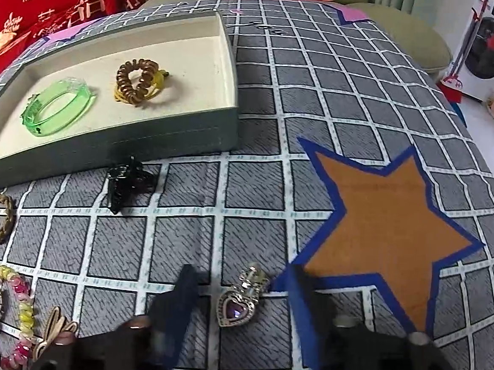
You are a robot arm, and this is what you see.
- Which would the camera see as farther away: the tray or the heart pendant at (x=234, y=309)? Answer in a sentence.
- Given the tray and the heart pendant at (x=234, y=309), the farther one from the lens is the tray.
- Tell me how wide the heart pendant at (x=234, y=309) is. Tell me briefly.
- The heart pendant at (x=234, y=309) has a width of 0.7 inches.
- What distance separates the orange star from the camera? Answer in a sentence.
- The z-distance from the camera to the orange star is 5.4 inches.
